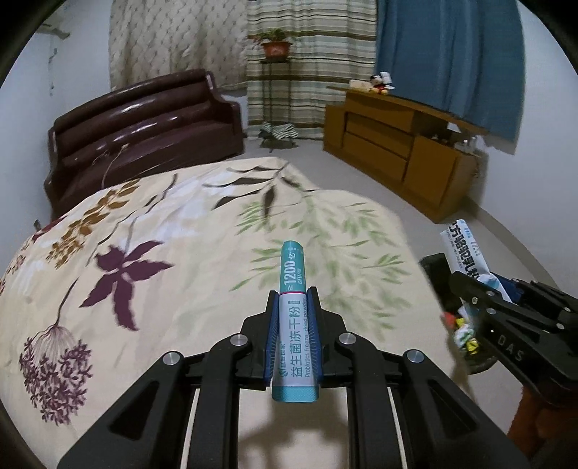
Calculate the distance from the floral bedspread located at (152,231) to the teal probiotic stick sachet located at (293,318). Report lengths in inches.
9.4

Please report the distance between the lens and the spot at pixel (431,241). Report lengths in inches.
44.8

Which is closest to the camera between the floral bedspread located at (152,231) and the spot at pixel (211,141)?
floral bedspread located at (152,231)

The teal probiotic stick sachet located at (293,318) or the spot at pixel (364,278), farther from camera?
spot at pixel (364,278)

